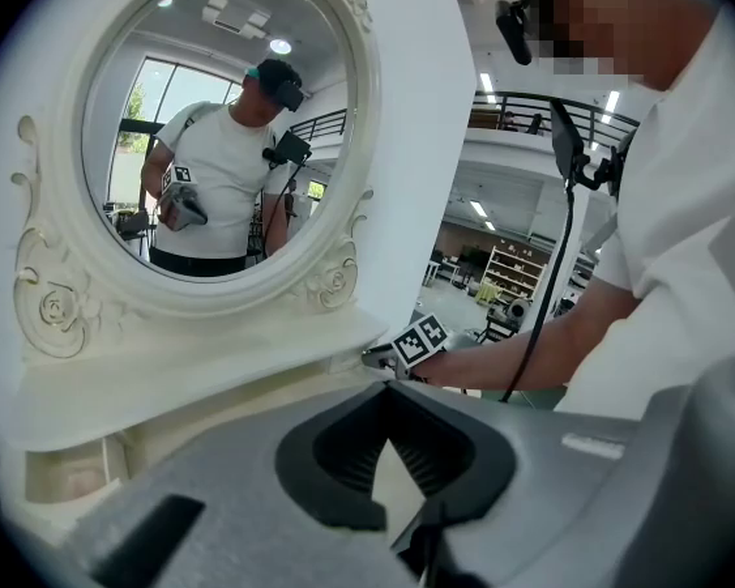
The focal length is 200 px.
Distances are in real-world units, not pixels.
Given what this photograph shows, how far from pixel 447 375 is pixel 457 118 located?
1.022 m

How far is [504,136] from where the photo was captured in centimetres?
189.4

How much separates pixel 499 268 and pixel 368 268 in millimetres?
5370

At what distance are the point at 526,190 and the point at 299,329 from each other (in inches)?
158.15

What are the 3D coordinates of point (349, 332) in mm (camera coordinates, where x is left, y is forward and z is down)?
(44, 467, 93)

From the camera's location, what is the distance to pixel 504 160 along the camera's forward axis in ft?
6.656

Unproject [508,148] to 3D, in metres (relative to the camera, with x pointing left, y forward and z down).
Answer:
(-1.914, 1.945, -2.009)

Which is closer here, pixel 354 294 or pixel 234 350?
pixel 234 350

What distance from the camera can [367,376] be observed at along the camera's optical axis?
47.1cm

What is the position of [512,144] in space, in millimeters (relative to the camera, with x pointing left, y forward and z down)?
(-1922, 1858, -2015)

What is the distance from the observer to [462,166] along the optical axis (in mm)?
2720

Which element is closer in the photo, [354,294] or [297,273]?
[297,273]

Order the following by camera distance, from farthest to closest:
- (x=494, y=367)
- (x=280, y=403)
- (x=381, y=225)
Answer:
(x=381, y=225), (x=280, y=403), (x=494, y=367)

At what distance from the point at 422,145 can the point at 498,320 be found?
3117 mm

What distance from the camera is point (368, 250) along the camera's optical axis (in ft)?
1.810

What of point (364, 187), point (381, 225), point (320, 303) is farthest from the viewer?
point (381, 225)

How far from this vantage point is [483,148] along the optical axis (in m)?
2.153

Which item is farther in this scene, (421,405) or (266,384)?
(266,384)

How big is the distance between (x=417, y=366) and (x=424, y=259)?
2.304 ft

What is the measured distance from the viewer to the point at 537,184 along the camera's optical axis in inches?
86.44

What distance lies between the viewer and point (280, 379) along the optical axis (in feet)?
1.268

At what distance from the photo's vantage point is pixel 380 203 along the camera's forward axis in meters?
0.504

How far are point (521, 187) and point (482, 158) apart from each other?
104.3cm
